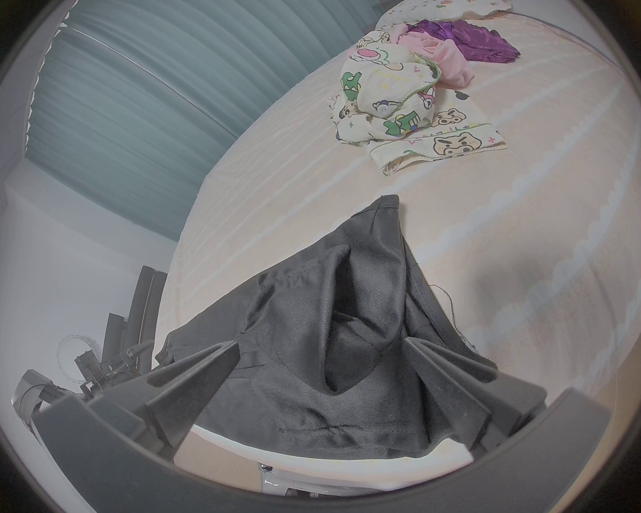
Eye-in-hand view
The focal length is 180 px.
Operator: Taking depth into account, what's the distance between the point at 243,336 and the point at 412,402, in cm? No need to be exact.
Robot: 20 cm
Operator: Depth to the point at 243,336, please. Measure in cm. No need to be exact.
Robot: 21 cm
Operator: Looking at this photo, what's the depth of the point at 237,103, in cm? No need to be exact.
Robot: 103 cm
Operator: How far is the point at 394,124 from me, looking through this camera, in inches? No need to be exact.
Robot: 7 in
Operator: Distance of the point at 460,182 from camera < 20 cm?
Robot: yes
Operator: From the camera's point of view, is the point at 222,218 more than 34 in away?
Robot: no
